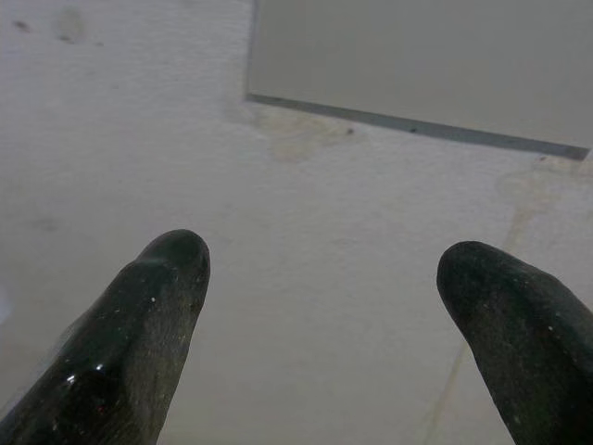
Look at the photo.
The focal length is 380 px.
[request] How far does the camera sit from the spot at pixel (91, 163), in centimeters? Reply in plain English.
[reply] Relative to the camera, the spot at pixel (91, 163) sits at a depth of 35.6 centimeters.
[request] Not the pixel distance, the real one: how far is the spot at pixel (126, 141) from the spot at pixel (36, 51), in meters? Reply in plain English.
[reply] The real-world distance between the spot at pixel (126, 141) and the spot at pixel (36, 51) is approximately 0.096 meters.
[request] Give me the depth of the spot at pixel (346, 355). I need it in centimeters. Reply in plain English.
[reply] In camera coordinates, the spot at pixel (346, 355) has a depth of 46.1 centimeters.
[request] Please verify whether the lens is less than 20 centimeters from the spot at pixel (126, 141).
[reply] no
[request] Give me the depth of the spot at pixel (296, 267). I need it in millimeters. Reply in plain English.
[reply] From where the picture was taken, the spot at pixel (296, 267) is about 404 millimeters away.
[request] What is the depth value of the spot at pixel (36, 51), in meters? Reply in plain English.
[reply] The spot at pixel (36, 51) appears at a camera distance of 0.309 meters.
